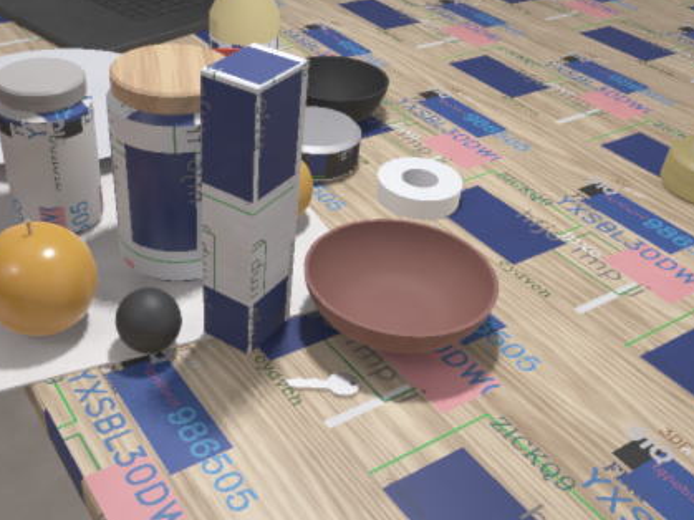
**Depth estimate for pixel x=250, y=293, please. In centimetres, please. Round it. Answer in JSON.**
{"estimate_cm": 49}

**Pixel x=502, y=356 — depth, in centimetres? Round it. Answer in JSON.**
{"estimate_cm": 55}

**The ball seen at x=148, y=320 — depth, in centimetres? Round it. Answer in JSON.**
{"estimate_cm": 48}

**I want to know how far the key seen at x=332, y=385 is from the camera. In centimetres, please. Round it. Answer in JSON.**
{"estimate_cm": 50}

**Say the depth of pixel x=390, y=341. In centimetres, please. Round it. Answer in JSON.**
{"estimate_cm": 49}

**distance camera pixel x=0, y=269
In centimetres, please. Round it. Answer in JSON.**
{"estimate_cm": 47}

